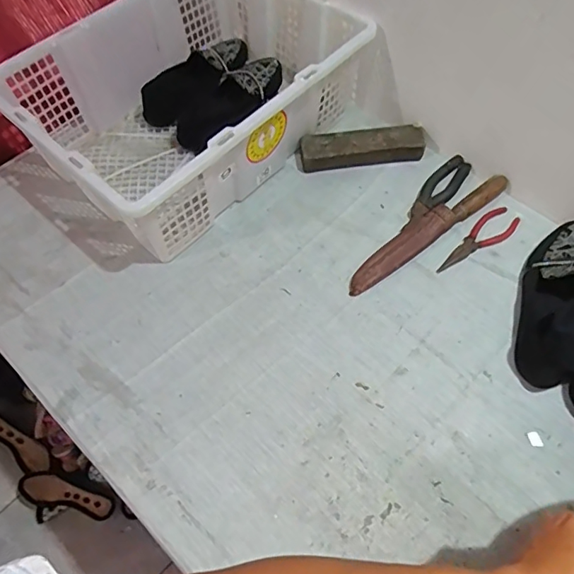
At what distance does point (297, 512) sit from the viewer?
0.556 meters

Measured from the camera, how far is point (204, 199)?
68.9 centimetres

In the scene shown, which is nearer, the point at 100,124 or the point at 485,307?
the point at 485,307

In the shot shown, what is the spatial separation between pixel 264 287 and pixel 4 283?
0.372 meters

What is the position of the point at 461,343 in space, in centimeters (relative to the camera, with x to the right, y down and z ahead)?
(23.1, 7.5, 65.6)

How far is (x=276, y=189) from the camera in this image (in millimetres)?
810

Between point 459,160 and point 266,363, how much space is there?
462mm

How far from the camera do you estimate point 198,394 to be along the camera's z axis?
2.068ft

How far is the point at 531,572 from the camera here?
0.335 metres

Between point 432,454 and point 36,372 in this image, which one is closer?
point 432,454

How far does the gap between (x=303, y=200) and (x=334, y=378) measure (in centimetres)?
30.1

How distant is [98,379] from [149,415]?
84mm

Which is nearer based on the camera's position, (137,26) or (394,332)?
(394,332)

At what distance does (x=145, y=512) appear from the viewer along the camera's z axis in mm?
559

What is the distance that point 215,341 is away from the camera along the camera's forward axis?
667 millimetres

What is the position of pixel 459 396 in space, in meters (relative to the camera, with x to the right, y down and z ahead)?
(0.215, 0.137, 0.617)

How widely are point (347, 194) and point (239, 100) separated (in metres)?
0.246

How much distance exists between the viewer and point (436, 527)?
1.785 ft

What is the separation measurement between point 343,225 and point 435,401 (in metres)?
0.298

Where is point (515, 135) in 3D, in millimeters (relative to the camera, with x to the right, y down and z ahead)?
(354, -234, 774)

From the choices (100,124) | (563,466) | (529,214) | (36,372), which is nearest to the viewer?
(563,466)

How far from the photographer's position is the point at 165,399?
624mm

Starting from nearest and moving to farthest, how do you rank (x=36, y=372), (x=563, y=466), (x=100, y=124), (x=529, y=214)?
(x=563, y=466) → (x=36, y=372) → (x=529, y=214) → (x=100, y=124)
